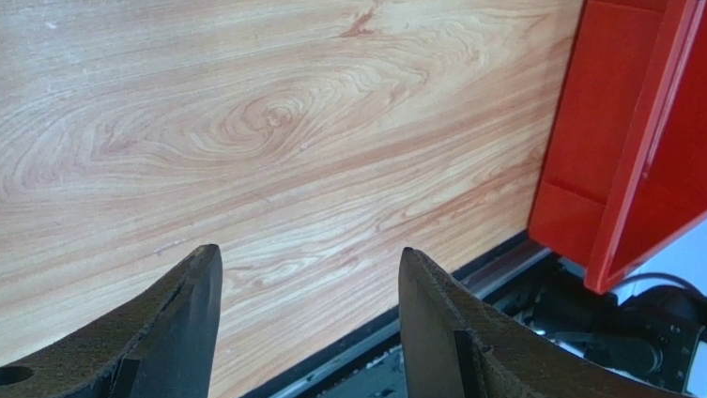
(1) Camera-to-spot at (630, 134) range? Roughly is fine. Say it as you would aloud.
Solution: Forty-five centimetres
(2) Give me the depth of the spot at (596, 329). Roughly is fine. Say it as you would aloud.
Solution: Fifty-four centimetres
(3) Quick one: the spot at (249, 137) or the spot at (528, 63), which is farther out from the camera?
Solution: The spot at (528, 63)
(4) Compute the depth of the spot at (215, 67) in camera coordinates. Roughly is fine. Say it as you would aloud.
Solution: Twenty-six centimetres
